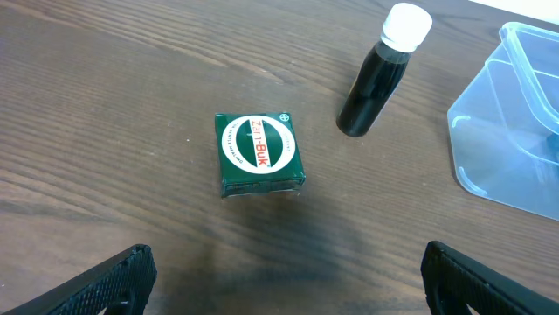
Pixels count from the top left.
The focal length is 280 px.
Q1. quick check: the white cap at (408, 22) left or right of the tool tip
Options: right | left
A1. right

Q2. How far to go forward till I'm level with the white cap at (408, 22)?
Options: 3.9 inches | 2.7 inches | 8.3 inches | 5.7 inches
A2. 5.7 inches

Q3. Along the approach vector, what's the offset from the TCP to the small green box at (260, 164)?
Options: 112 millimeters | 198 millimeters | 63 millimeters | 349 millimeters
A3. 112 millimeters

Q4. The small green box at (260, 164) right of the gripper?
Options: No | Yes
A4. No

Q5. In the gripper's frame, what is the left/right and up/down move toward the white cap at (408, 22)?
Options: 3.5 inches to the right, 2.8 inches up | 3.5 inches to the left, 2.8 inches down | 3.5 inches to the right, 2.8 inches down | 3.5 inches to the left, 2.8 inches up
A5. 3.5 inches to the right, 2.8 inches up

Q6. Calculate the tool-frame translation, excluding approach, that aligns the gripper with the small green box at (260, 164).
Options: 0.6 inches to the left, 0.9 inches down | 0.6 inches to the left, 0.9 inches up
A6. 0.6 inches to the left, 0.9 inches down

